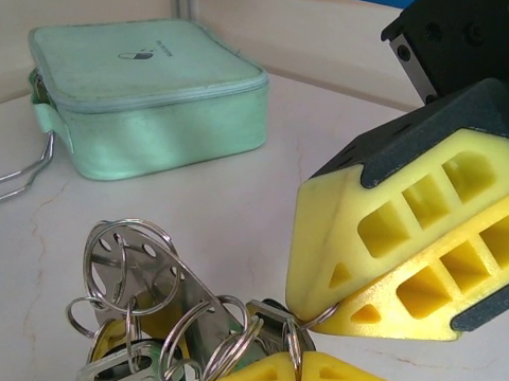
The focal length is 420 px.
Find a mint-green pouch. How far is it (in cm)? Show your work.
Location: (147, 96)
Opposite edges: (33, 106), (266, 91)
Size in pixels = √((266 - 33)² + (106 - 91)²) = 233 px
True size ≈ 24.1 cm
Depth = focal length × true size / size in pixels = 420 × 24.1 / 233 = 43.4 cm
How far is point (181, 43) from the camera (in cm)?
51.9
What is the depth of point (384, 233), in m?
0.10
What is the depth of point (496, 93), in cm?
9.2
